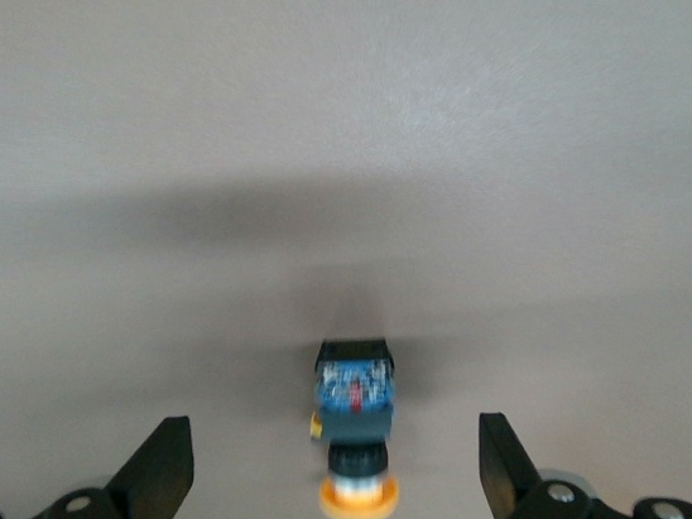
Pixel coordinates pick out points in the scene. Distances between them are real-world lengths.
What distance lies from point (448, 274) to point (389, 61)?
0.336 ft

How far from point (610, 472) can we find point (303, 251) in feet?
0.663

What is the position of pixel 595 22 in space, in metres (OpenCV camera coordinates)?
(0.111, -0.106, 0.209)

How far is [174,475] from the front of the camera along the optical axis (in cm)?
14.0

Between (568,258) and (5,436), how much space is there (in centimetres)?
29.7

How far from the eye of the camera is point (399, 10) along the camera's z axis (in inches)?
8.25

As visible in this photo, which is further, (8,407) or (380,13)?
(8,407)

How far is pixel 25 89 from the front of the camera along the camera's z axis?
0.724ft

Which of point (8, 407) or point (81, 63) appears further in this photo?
point (8, 407)

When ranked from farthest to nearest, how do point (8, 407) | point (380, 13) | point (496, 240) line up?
point (8, 407), point (496, 240), point (380, 13)

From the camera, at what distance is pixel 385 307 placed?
0.239 meters

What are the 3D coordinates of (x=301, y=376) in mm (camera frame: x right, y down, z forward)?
(-22, 59, 248)

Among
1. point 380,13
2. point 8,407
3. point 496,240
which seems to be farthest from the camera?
point 8,407

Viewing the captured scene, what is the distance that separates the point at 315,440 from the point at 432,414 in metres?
0.062

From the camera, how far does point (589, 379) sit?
0.246 m

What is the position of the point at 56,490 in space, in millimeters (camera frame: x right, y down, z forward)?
(-152, 122, 266)

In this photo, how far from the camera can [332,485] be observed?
23.6 centimetres

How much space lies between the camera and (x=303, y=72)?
216 millimetres

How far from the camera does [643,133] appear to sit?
0.219 metres

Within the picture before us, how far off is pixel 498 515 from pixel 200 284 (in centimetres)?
16.6

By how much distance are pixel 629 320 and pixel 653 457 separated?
81 millimetres

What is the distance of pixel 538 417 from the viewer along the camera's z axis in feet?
0.822

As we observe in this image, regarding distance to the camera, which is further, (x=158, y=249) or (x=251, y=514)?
(x=251, y=514)
